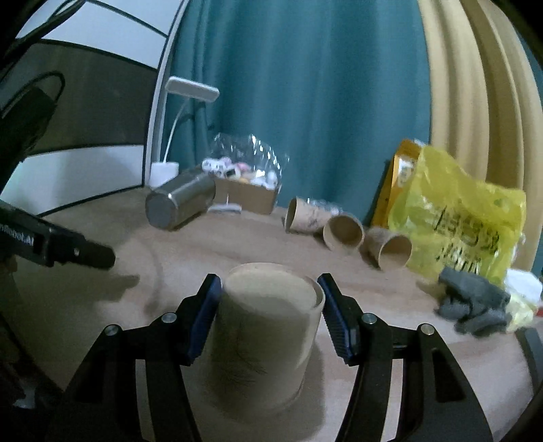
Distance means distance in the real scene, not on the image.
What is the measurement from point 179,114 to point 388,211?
62.4 centimetres

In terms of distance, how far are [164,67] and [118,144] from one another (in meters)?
0.280

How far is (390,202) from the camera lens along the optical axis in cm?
44.6

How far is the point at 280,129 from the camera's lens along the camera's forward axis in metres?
0.549

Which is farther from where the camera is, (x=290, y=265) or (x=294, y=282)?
(x=290, y=265)

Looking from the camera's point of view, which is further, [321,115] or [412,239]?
[321,115]

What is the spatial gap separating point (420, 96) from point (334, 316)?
67.7cm

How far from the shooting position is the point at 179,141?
0.576 meters

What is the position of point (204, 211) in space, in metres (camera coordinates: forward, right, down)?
(0.448, -0.143, -0.025)

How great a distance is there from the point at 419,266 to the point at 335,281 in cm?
19.9

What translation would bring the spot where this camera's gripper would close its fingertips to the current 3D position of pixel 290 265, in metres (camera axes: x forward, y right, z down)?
(0.164, 0.030, 0.025)

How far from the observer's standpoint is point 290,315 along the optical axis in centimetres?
8.4

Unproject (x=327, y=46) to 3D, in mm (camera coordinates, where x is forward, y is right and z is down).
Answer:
(432, 170, -513)

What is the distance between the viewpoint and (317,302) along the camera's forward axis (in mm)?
95

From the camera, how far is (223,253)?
11.56 inches

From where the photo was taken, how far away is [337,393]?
0.113 meters

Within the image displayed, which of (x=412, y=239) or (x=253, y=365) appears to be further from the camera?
(x=412, y=239)

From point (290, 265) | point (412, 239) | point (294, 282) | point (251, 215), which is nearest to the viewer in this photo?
point (294, 282)

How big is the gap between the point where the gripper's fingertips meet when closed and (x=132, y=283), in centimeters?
16.2

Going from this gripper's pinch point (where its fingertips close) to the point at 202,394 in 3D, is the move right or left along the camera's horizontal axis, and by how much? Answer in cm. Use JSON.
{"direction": "left", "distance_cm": 4.6}

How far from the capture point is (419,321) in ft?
0.627

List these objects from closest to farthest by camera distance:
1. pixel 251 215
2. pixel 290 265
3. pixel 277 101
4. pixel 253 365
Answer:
pixel 253 365 < pixel 290 265 < pixel 251 215 < pixel 277 101

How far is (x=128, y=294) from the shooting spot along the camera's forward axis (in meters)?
0.169

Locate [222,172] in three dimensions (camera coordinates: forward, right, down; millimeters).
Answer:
(494, -114, -122)

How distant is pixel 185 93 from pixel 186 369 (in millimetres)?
571

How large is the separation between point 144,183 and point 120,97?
0.279 m

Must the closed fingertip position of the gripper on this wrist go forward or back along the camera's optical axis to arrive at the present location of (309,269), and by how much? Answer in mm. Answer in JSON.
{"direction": "forward", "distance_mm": 162}
